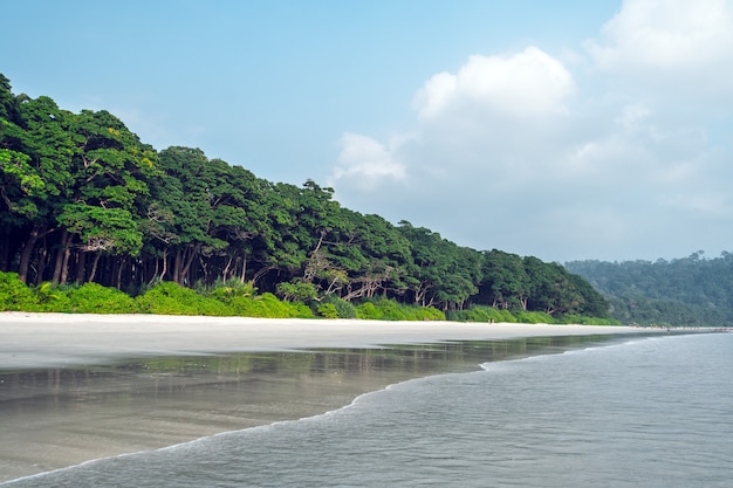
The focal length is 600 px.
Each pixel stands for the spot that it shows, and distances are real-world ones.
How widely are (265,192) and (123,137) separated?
15365 mm

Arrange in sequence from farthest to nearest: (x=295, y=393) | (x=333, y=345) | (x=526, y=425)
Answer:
(x=333, y=345) → (x=295, y=393) → (x=526, y=425)

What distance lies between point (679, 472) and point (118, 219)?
30156mm

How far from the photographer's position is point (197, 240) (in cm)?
4100

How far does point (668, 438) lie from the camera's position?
7430 millimetres

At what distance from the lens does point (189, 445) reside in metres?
6.36

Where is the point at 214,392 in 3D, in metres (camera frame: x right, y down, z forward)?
(-2.49, 2.44, 9.93)

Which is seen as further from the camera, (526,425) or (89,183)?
(89,183)

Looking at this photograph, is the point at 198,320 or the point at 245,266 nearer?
the point at 198,320

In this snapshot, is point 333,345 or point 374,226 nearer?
point 333,345

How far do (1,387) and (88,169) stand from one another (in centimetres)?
2593

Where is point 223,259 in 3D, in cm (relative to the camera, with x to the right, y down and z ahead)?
(-1197, 127, 5047)

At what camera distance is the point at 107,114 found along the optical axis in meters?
35.1

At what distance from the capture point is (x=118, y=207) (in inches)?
1308

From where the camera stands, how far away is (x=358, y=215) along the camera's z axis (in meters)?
63.0

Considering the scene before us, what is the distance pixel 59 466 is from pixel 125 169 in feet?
105

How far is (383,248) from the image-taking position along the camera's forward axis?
61.3 metres

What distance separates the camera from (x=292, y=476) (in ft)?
17.3

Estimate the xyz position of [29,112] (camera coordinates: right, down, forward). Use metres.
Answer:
(-17.75, -6.92, 31.89)

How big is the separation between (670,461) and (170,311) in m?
29.3

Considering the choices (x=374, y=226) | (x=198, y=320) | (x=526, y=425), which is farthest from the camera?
(x=374, y=226)

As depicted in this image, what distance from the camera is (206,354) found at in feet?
57.9

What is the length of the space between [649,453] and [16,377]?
9.84 meters
